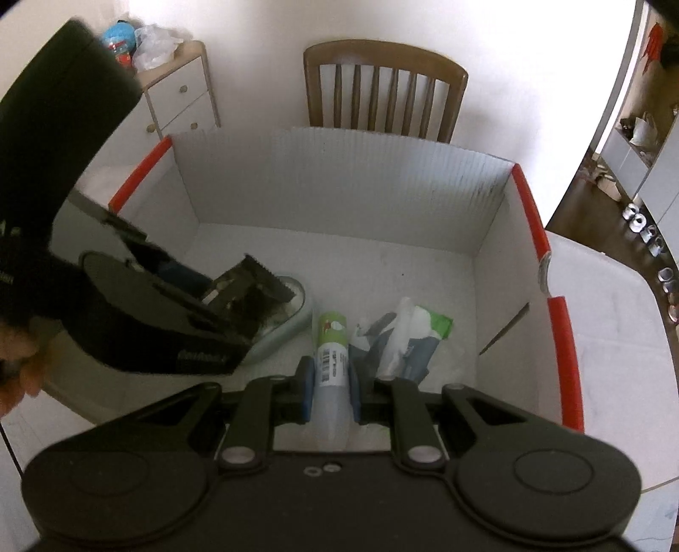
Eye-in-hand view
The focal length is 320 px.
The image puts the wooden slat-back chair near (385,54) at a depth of 67.0 centimetres.
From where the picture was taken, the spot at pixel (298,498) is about 4.5 centimetres away.
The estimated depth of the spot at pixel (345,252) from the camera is 27.5 centimetres.
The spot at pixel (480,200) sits 21.7 centimetres from the camera.
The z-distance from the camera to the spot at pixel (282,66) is 76.9 centimetres.
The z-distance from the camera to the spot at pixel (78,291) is 6.8 centimetres.
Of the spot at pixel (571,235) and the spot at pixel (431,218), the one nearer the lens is the spot at pixel (431,218).
